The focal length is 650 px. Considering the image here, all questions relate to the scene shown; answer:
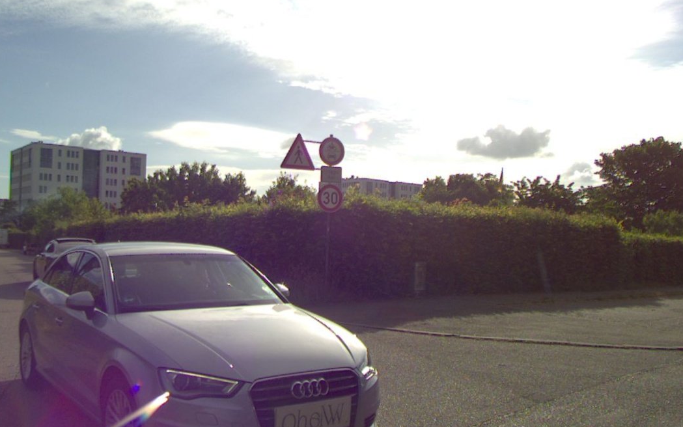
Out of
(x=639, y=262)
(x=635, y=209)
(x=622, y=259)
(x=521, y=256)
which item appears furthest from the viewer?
(x=635, y=209)

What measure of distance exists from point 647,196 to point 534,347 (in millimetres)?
45456

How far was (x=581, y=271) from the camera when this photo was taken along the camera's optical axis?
2150cm

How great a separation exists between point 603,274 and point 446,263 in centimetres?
827

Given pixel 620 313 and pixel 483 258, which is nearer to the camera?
pixel 620 313

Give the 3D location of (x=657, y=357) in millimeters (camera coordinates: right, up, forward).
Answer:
(4063, -1829, 9149)

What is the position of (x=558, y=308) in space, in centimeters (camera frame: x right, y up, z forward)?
(466, -203, 1501)

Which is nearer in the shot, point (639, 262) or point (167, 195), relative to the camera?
point (639, 262)

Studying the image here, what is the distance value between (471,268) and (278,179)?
43759 mm

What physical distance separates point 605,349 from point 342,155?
654 centimetres

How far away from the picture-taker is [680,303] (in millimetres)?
19056

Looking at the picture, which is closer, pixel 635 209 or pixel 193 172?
pixel 193 172

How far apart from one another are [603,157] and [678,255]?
2690cm

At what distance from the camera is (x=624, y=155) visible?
52002 mm

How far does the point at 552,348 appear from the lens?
31.1ft

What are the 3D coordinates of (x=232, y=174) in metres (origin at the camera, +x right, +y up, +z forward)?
(-5.19, 1.79, 30.08)

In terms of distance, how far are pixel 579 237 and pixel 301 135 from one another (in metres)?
11.6

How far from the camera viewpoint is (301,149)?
45.1 feet

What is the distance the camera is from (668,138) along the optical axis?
5198 centimetres

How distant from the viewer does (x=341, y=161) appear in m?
14.4

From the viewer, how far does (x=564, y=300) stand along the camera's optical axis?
680 inches

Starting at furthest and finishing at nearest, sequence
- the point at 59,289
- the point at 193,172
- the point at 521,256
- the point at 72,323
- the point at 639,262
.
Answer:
the point at 193,172 > the point at 639,262 > the point at 521,256 > the point at 59,289 > the point at 72,323

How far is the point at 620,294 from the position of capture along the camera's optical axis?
2005 cm
